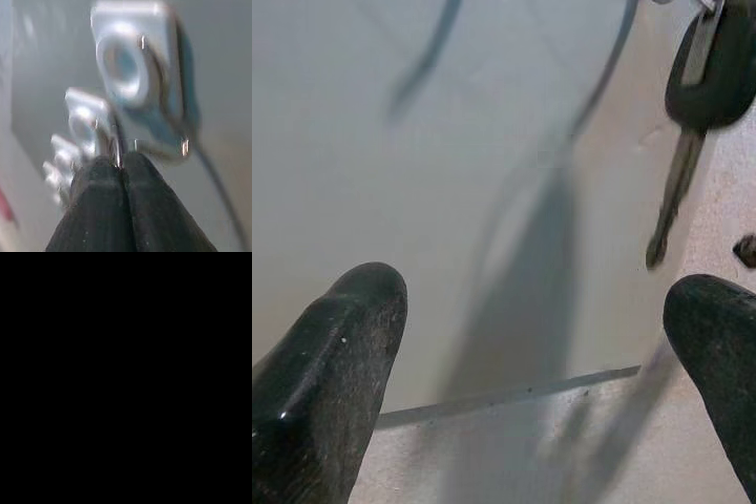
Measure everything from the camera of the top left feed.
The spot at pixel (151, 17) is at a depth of 11.9 cm.
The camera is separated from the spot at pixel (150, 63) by 12.3 cm.
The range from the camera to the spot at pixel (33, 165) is 36.4 cm.
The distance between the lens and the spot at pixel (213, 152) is 12.8 cm.
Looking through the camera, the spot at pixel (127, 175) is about 8.2 cm away.
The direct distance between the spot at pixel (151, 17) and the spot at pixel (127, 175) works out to 6.1 cm.
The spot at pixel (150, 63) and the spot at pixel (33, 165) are 27.3 cm apart.
